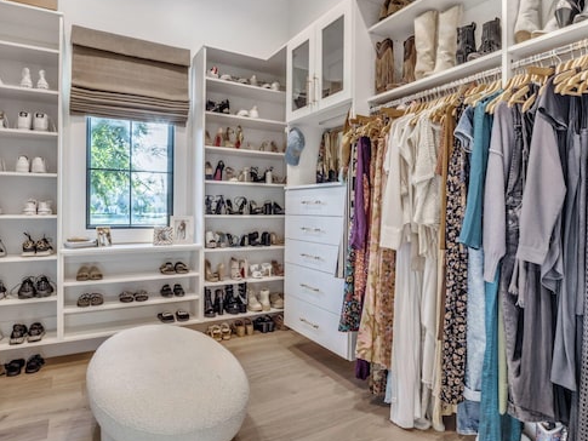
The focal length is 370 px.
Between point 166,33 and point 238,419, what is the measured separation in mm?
3005

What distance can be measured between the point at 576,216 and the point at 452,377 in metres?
0.81

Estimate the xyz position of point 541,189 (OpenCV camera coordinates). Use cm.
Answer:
(87, -11, 136)

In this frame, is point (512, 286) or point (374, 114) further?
point (374, 114)

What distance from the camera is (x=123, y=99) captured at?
2697 mm

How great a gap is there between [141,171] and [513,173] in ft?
8.61

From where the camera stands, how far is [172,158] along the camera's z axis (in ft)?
10.2

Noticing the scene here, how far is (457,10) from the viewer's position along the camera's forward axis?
1.96 m

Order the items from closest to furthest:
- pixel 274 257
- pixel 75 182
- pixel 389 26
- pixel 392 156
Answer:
pixel 392 156, pixel 389 26, pixel 75 182, pixel 274 257

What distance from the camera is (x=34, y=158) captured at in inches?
97.7

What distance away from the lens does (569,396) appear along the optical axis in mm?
1470

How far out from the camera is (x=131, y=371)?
1427 millimetres

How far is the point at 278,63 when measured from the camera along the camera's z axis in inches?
129

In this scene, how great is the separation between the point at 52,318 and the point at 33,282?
0.30 m

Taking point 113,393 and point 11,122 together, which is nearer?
point 113,393

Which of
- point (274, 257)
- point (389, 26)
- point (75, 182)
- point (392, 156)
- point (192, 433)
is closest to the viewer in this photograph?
point (192, 433)

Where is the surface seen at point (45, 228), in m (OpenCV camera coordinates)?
(-1.83, 0.06, 2.57)

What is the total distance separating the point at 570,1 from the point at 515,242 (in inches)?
38.2

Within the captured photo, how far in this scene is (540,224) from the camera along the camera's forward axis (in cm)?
135

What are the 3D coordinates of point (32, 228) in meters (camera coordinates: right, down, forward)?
(-1.91, 0.06, 2.53)

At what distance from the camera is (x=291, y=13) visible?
3.63 metres

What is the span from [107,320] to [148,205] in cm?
97

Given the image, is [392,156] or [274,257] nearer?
[392,156]
